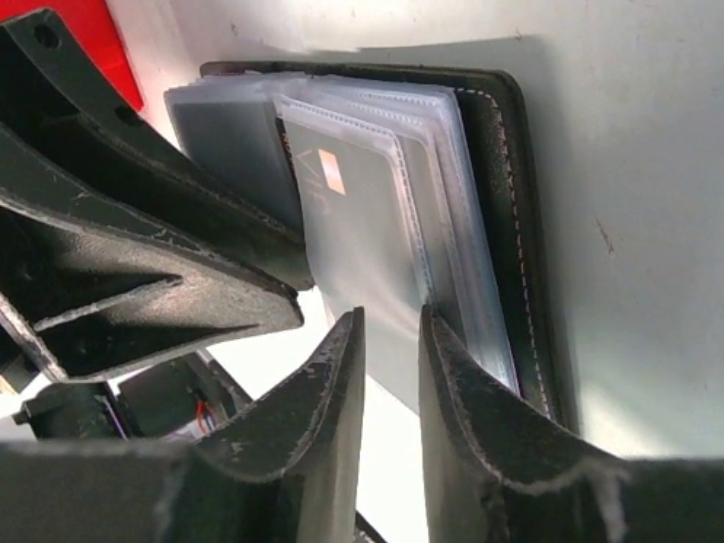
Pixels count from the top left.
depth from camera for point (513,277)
12.3 cm from the camera.
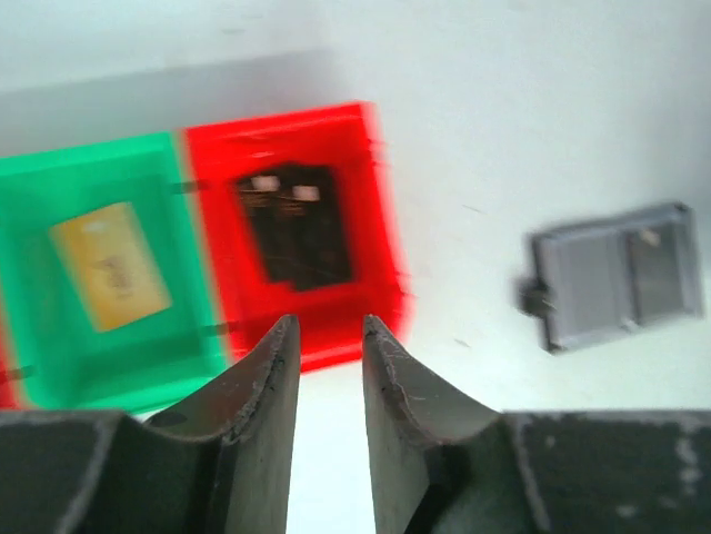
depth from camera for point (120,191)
34.4 cm from the camera.
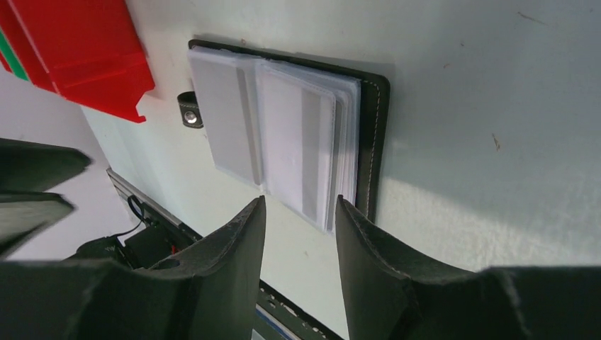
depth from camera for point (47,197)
14.8 cm from the camera.
